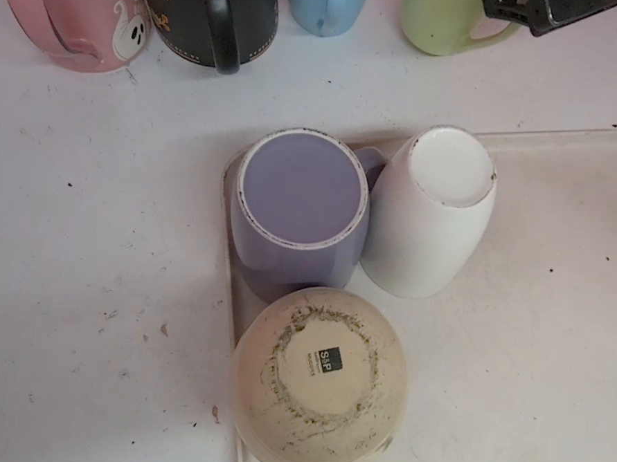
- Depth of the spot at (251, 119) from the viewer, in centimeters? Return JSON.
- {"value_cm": 39.7}
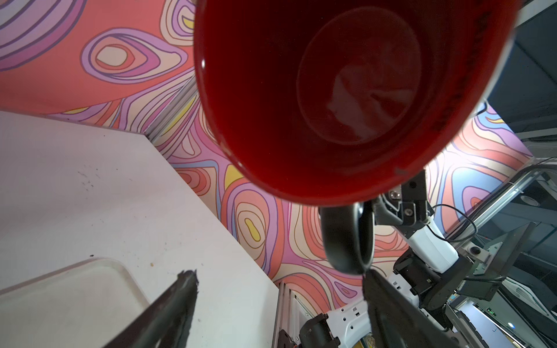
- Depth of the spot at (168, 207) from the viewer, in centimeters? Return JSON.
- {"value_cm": 52.8}
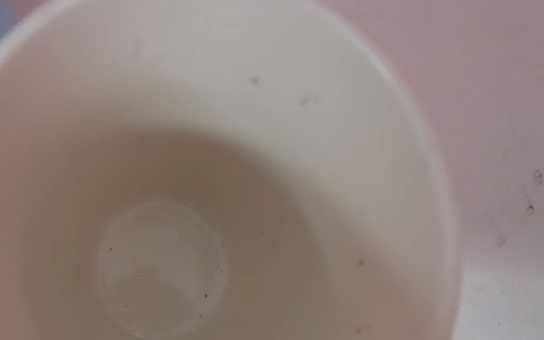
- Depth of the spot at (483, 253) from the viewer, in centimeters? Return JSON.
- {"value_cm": 23.8}
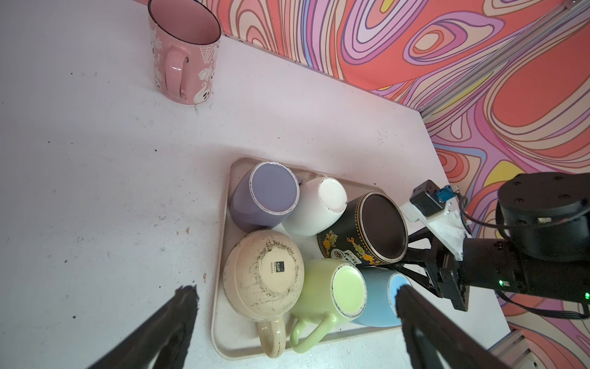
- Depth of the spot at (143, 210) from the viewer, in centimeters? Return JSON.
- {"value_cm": 27.3}
